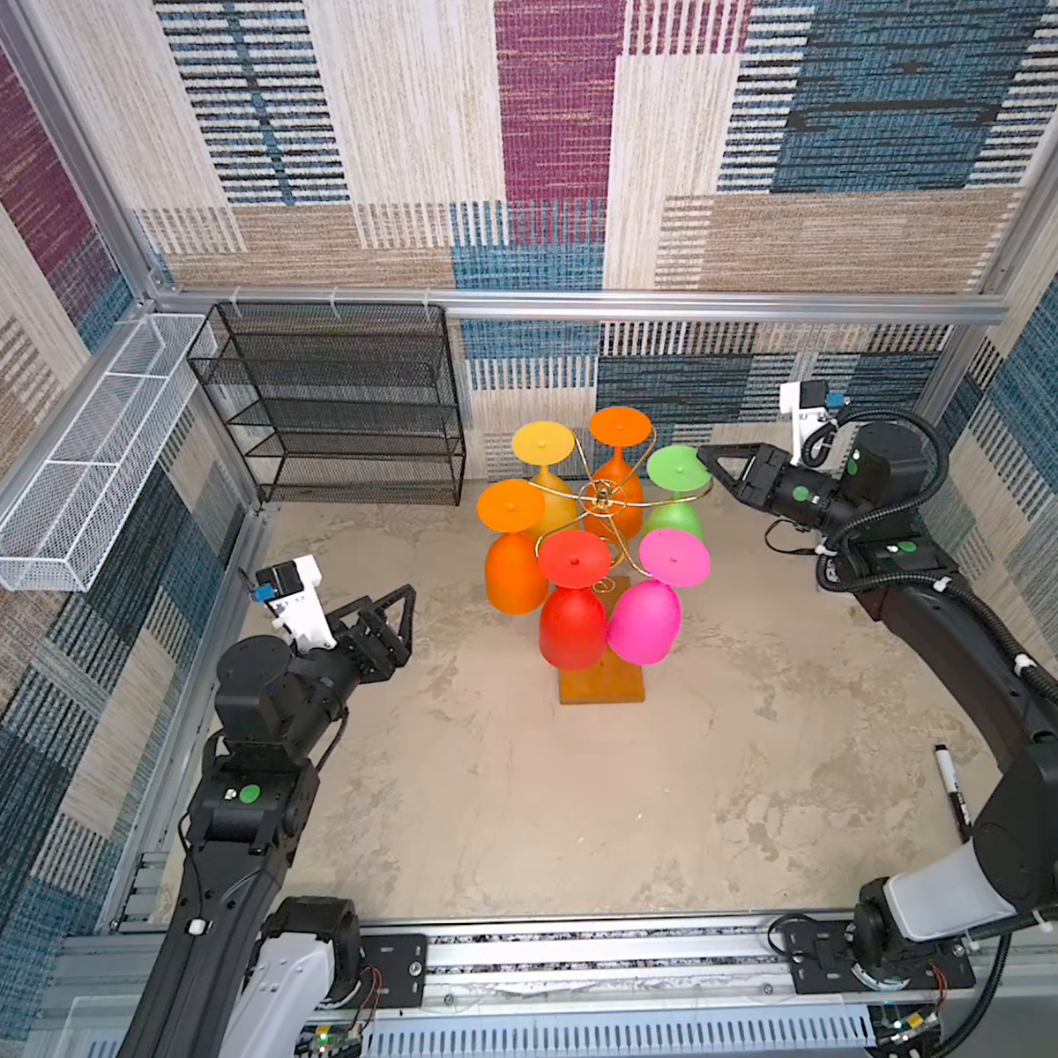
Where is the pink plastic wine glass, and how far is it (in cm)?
(644, 631), 78.4 cm
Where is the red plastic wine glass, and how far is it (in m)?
(573, 627), 0.758 m
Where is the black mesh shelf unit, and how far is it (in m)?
(321, 403), 1.126 m
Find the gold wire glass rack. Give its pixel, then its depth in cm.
(604, 682), 96.1 cm
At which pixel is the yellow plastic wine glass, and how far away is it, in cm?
(544, 443), 80.6 cm
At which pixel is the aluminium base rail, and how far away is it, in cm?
(681, 992), 74.1 cm
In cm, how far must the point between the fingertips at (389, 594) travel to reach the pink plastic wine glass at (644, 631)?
29.4
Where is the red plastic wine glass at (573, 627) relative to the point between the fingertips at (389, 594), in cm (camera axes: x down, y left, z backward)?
3.9, -20.1, -3.2
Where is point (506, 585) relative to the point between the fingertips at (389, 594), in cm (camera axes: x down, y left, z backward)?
-0.5, -12.2, -7.8
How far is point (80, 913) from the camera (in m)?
0.803
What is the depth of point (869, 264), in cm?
96.0
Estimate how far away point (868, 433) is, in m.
0.627
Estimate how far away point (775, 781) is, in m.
0.890
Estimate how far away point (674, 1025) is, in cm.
72.0
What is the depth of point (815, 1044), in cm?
71.1
